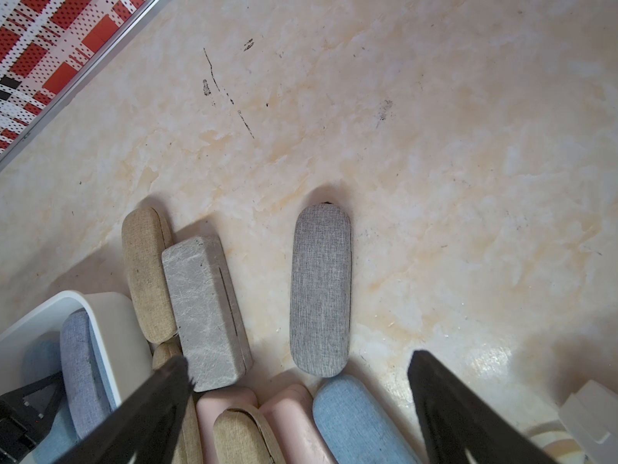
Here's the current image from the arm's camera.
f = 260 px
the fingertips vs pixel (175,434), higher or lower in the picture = higher
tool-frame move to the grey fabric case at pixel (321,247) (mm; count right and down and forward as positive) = (+23, +44, +163)
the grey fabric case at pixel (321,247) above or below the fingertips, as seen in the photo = above
